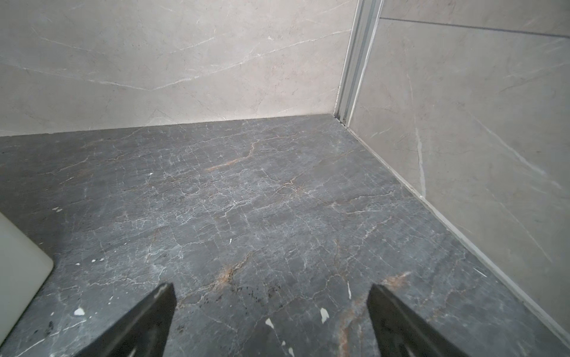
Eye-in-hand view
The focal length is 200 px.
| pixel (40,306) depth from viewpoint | 17.1cm. |
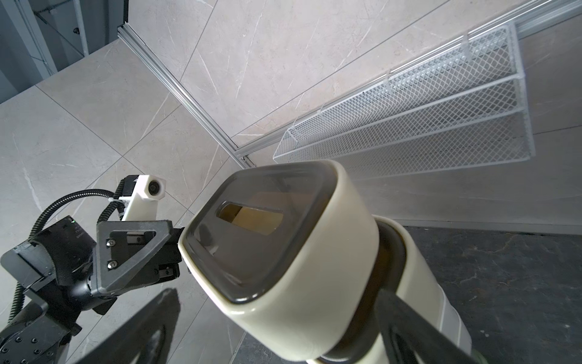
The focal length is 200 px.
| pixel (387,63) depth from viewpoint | 36.9cm. |
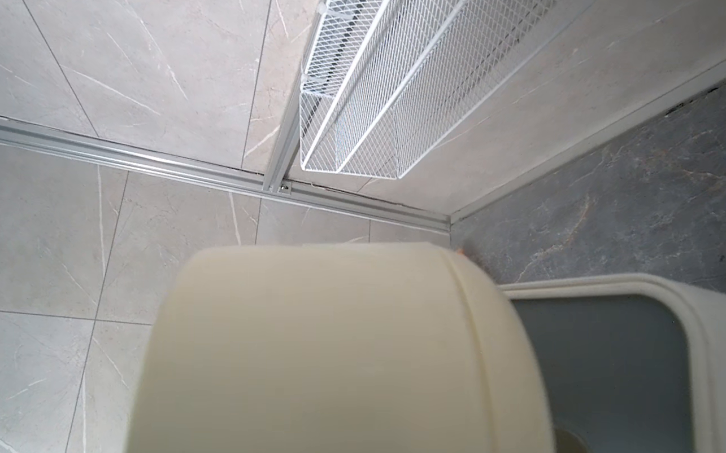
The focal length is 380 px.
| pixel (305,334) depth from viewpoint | 6.5cm. |
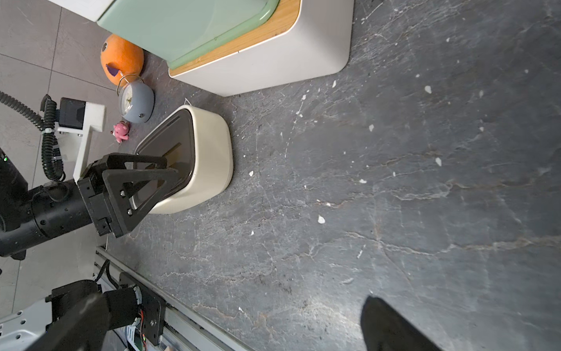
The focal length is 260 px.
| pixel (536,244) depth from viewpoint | 19.8cm. |
